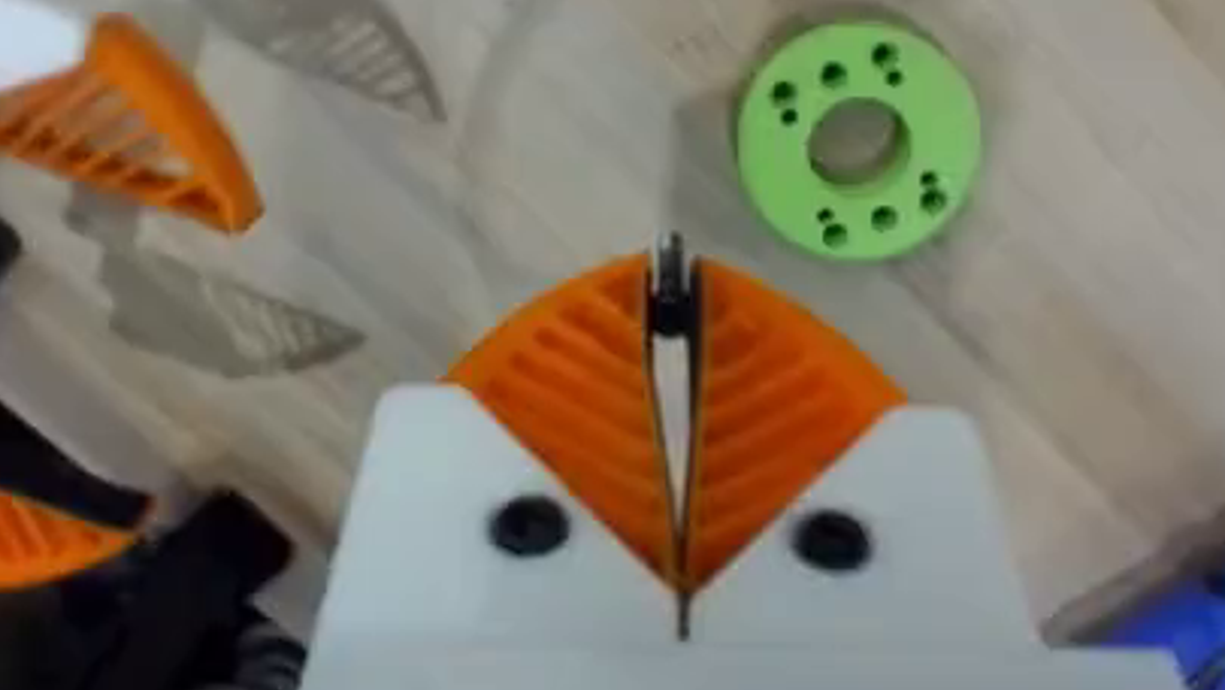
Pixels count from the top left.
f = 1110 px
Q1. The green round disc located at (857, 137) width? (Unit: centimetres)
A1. ~8.8 centimetres

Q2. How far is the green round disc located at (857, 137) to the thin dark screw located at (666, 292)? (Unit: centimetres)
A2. ~24.8 centimetres

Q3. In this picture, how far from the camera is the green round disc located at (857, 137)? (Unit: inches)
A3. ~16.6 inches

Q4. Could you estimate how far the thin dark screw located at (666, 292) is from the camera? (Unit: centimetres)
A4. ~19.0 centimetres

